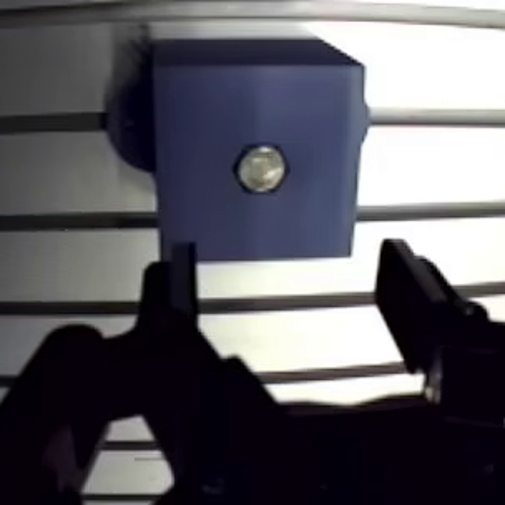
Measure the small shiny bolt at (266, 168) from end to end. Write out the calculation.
Actual size ≈ 1.8 cm
Endpoints: (236, 168), (286, 168)
Size in the image = 286 − 236 = 50 px
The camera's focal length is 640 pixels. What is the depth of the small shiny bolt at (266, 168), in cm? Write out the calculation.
Distance from the camera = focal length × actual size ÷ size in the image = 640 × 1.8 ÷ 50 = 23.0 cm
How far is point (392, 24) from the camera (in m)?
0.27
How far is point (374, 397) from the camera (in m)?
0.35
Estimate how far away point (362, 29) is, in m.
0.27
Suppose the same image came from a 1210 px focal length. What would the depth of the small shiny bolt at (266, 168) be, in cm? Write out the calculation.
Distance from the camera = focal length × actual size ÷ size in the image = 1210 × 1.8 ÷ 50 = 43.6 cm
